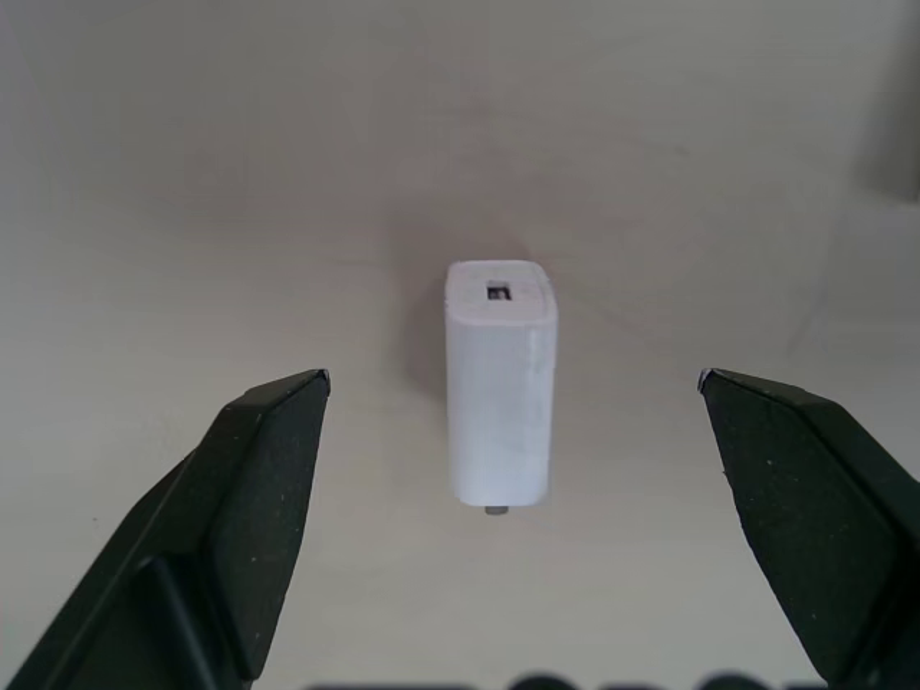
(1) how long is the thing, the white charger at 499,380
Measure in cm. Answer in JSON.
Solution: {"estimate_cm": 5.8}
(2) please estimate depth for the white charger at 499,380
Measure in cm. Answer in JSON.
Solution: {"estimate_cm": 11.7}
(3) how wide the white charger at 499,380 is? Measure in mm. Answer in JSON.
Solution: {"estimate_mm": 22}
